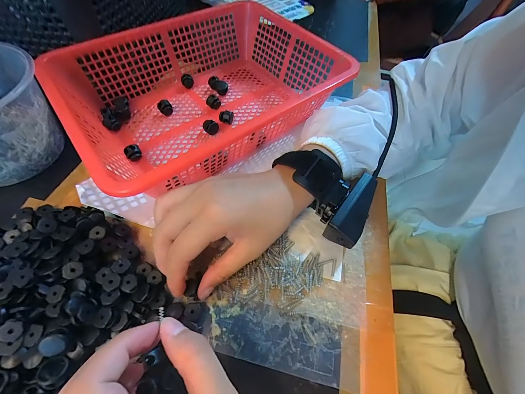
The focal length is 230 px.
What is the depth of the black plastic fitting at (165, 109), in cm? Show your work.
Edges: (159, 101), (171, 114)
Actual size ≈ 2.3 cm
Apparent size = sqrt((171 - 159)^2 + (114 - 101)^2) = 18 px
Depth = focal length * actual size / apparent size = 230 * 2.3 / 18 = 29.4 cm
